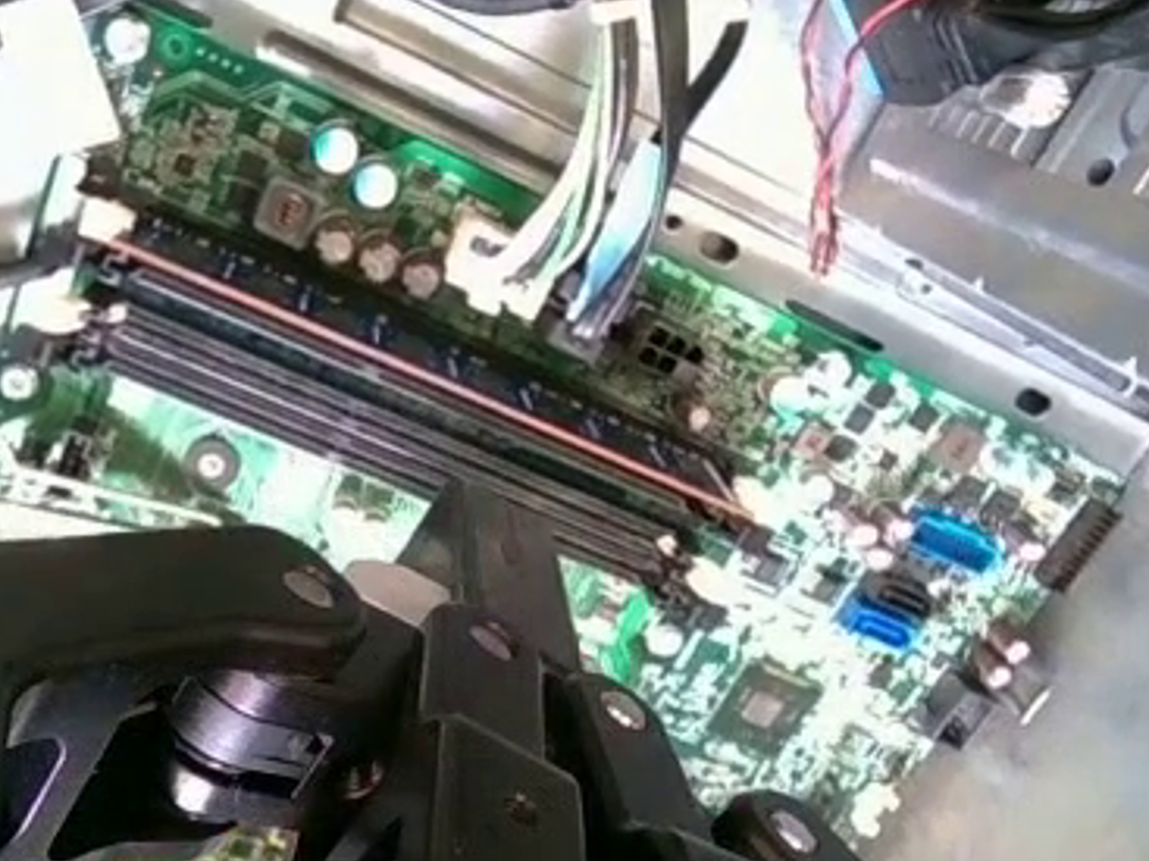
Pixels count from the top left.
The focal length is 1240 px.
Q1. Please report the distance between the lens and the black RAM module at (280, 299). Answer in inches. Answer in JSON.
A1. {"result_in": 9.0}

